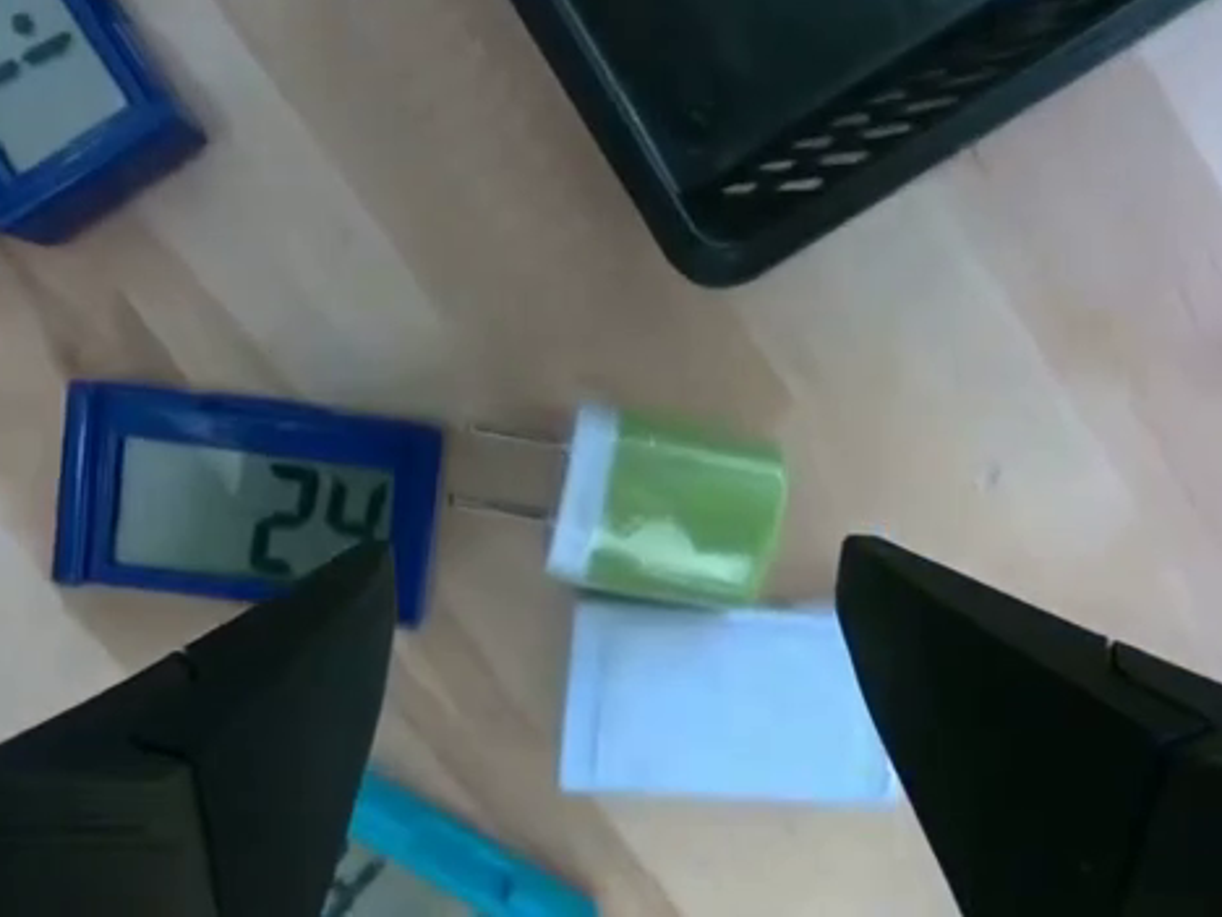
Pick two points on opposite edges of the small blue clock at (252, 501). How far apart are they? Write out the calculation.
True size ≈ 6.3 cm
Edges: (60, 478), (433, 523)
Apparent size = √((433 − 60)² + (523 − 478)²) = 376 px
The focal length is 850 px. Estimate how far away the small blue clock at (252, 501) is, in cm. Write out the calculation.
Depth = focal length × true size ÷ apparent size = 850 × 6.3 ÷ 376 = 14.2 cm
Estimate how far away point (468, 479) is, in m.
0.158
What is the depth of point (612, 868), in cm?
17.5
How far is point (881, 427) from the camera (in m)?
0.163
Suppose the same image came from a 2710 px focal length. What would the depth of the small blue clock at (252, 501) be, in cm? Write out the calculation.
Depth = focal length × true size ÷ apparent size = 2710 × 6.3 ÷ 376 = 45.4 cm
